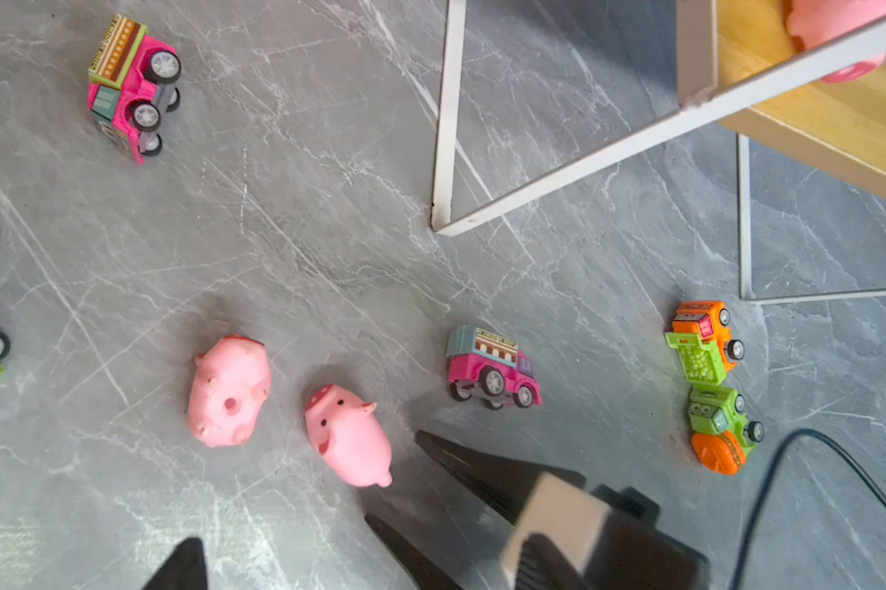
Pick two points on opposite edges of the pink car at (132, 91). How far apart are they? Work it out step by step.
Real size ≈ 4.5 cm
Edges: (110, 139), (157, 39)
Size in the image = sqrt((157 - 110)^2 + (139 - 39)^2) = 110 px
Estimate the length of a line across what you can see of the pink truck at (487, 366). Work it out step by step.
Real size ≈ 4.7 cm
Edges: (447, 368), (532, 365)
Size in the image = sqrt((532 - 447)^2 + (368 - 365)^2) = 85 px
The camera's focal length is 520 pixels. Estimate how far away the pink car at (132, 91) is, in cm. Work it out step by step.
Depth = focal length * real size / size in the image = 520 * 4.5 / 110 = 21.3 cm
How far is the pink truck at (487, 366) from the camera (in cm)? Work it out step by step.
Depth = focal length * real size / size in the image = 520 * 4.7 / 85 = 28.8 cm
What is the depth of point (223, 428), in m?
0.216
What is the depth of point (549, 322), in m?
0.325
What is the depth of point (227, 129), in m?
0.256
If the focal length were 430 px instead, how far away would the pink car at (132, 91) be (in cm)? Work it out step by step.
Depth = focal length * real size / size in the image = 430 * 4.5 / 110 = 17.6 cm
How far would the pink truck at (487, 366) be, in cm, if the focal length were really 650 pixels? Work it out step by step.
Depth = focal length * real size / size in the image = 650 * 4.7 / 85 = 35.9 cm
